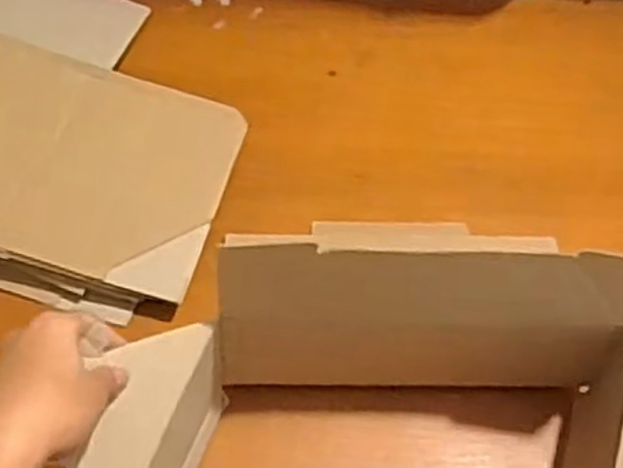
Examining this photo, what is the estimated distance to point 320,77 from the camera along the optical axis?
2.662 ft

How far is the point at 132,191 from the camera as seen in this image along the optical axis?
697 mm

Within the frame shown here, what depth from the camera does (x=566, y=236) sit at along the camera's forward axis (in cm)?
73.9

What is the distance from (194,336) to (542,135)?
40.2cm

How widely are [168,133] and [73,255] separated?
13.3 centimetres

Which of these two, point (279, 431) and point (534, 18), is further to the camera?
point (534, 18)

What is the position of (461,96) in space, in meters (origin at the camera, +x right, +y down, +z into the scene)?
(0.133, -0.122, 0.805)

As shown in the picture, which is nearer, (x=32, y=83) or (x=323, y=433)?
(x=323, y=433)

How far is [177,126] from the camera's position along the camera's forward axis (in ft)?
2.39

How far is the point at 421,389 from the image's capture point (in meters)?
0.66

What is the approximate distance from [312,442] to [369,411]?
5.3 centimetres

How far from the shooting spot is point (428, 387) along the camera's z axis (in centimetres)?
65.8

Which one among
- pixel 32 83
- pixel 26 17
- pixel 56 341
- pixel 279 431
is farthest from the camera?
pixel 26 17

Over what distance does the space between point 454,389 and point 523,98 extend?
0.29 metres

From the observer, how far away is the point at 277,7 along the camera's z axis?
0.86 meters

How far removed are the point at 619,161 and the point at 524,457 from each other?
293 mm

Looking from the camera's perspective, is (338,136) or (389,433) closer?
(389,433)

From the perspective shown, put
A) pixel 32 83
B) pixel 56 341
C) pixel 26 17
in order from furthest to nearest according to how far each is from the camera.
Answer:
1. pixel 26 17
2. pixel 32 83
3. pixel 56 341

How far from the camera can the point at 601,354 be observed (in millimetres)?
601

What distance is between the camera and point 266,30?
33.01 inches

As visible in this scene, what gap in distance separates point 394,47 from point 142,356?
17.73 inches

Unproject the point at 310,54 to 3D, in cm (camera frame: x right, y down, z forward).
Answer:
(-0.1, -16.5, 82.6)

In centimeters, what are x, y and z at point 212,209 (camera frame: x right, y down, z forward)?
(-7.9, -1.9, 70.1)
